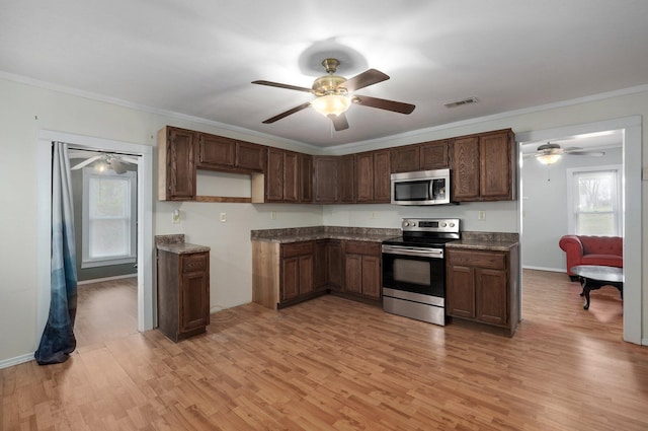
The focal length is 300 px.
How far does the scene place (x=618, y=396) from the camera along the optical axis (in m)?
2.18

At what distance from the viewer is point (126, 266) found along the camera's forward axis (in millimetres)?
6117

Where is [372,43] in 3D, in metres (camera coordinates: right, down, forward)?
(0.35, -1.25, 2.15)

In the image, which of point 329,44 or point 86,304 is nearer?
point 329,44

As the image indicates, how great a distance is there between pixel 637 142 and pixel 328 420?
154 inches

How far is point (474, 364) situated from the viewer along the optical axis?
8.68 feet

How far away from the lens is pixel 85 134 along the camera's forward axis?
302cm

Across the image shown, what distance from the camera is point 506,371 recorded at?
99.0 inches

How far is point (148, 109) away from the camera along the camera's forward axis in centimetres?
342

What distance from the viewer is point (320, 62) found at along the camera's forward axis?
241cm

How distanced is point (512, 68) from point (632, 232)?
2173 mm

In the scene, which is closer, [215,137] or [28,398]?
[28,398]

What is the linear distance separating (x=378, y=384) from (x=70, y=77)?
376cm

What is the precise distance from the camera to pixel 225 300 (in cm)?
413

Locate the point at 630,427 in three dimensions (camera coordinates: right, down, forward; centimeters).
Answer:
(193, 133, 187)

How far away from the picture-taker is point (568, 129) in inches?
132

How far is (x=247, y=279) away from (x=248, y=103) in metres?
2.47

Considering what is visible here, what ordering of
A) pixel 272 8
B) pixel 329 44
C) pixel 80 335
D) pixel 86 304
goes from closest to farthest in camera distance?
pixel 272 8
pixel 329 44
pixel 80 335
pixel 86 304

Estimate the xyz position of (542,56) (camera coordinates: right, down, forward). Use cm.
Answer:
(173, -126, 236)

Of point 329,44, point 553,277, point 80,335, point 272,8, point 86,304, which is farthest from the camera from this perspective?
point 553,277

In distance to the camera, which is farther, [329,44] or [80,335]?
[80,335]

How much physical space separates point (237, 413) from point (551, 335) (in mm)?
3319

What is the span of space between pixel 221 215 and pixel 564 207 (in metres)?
6.88
